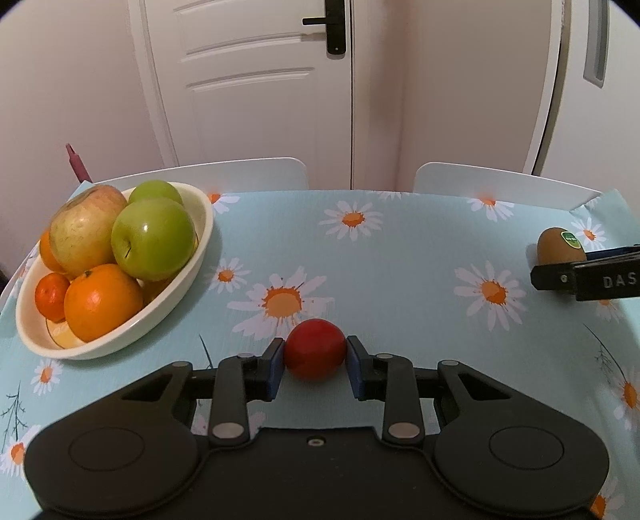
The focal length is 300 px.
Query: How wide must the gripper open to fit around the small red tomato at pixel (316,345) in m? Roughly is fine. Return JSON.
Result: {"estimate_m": 0.03}
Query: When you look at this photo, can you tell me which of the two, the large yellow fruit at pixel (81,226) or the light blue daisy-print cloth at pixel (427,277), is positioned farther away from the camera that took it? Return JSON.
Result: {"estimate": "light blue daisy-print cloth"}
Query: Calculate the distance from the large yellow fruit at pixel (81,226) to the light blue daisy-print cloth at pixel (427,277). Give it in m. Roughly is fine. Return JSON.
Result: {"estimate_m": 0.24}
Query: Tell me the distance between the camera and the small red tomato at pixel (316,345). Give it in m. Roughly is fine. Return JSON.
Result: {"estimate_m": 0.14}
